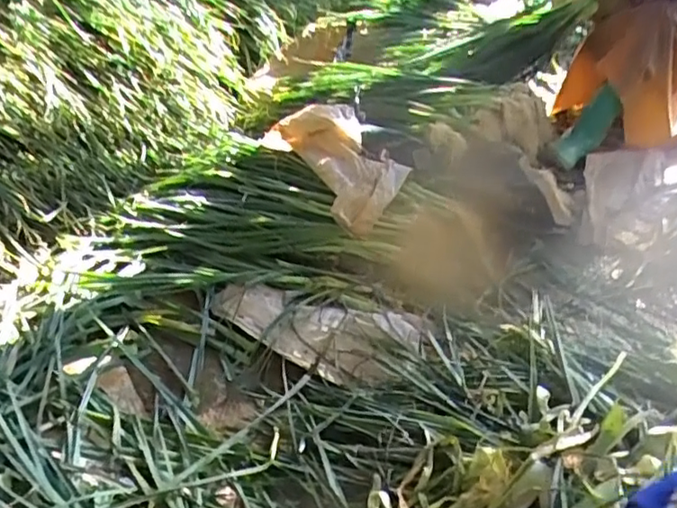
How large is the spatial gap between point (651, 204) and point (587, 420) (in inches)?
41.62

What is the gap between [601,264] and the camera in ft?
4.71

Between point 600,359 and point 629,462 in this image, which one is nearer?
point 629,462

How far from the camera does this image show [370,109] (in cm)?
130.9

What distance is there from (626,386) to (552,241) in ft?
1.86

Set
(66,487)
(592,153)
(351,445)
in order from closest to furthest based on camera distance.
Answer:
(66,487), (351,445), (592,153)

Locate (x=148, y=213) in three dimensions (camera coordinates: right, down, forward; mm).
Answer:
(-432, -93, 1354)

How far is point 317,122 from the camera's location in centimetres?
125.7

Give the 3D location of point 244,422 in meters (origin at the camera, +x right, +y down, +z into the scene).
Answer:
(-0.161, 0.290, 1.023)

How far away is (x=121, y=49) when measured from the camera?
1367 mm

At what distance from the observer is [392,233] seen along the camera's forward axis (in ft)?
4.20

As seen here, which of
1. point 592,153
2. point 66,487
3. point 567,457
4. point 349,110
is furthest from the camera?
point 592,153

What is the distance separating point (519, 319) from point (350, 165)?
0.47 metres

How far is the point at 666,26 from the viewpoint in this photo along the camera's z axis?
76.74 inches

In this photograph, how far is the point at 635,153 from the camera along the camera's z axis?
74.14 inches

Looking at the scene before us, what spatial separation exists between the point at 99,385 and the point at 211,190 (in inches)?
17.98

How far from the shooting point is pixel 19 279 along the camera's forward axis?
1.28 metres

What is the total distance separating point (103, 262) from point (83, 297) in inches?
4.43

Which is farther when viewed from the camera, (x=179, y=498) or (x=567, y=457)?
(x=179, y=498)

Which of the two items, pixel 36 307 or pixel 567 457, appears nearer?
pixel 567 457

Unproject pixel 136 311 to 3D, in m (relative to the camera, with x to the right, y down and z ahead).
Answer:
(-0.404, 0.114, 1.193)

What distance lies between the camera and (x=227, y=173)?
1342 mm

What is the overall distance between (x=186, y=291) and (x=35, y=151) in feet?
1.58
